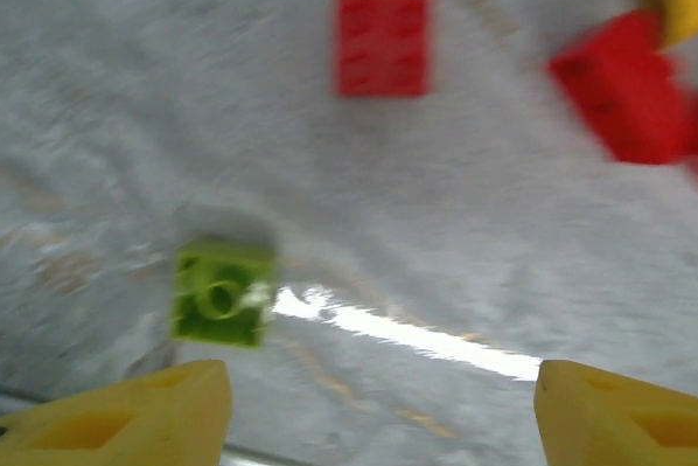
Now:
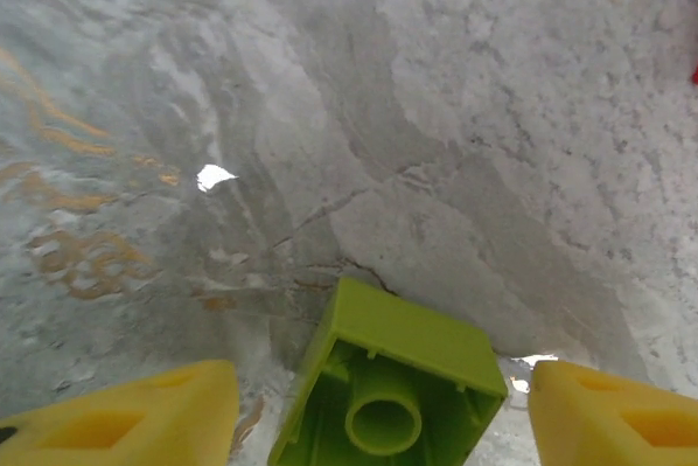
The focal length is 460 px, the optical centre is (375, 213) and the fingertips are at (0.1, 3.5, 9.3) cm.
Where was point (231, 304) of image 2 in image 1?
[148, 273]
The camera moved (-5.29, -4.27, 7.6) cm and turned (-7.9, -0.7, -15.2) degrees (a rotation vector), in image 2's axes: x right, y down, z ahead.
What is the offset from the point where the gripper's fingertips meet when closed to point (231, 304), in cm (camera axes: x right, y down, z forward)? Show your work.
In image 1: (148, 273)
Lens distortion: small
With the camera's turn undone = (148, 273) rotated by (7.9, 0.7, 15.2) degrees = (155, 149)
Disparity in y = 149 - 304 = -155 px
Pixels from centre = 149 - 213 = -64 px
Depth = (focal length * move down - pixels from centre * move ahead) / disparity = (460 * (-4.27) - (-64) * 7.6) / (-155) = (-1964.2 - (-486.4)) / (-155) = -1477.8 / (-155) = 9.5 cm
Right of the camera = (x - centre x) * depth / focal length = (231 - 375) * 9.5 / 460 = -3.0 cm
Down from the camera = (y - centre y) * depth / focal length = (304 - 213) * 9.5 / 460 = 1.9 cm
Offset = (right, down, depth) - fingertips = (-3.0, 1.9, 9.5) - (0.1, 3.5, 9.3) = (-3.1, -1.6, 0.2) cm
If I closed now, would that point be between the fingertips? maybe
